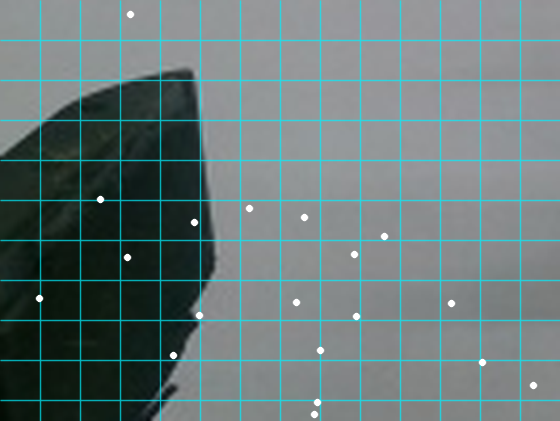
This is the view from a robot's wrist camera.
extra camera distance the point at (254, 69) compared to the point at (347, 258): 39 millimetres.
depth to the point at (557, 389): 162 millimetres.
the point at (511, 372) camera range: 167 millimetres.
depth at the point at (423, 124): 208 millimetres.
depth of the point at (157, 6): 249 millimetres.
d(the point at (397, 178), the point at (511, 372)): 51 millimetres.
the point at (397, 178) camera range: 199 millimetres.
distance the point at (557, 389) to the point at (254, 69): 108 millimetres.
